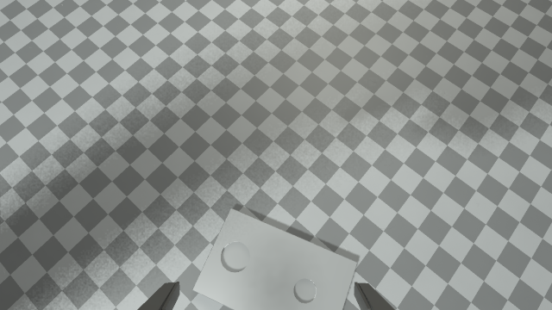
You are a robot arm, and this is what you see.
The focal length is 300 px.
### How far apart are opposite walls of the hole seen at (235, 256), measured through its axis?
About 26 millimetres.

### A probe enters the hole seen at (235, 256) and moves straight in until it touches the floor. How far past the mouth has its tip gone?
About 4 millimetres.

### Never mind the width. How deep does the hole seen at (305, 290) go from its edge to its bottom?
About 3 millimetres.

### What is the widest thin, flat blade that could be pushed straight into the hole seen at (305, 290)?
About 19 millimetres.

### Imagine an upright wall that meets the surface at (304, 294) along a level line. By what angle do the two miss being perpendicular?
About 0 deg.

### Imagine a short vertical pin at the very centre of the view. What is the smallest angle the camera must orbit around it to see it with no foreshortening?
About 71 deg.

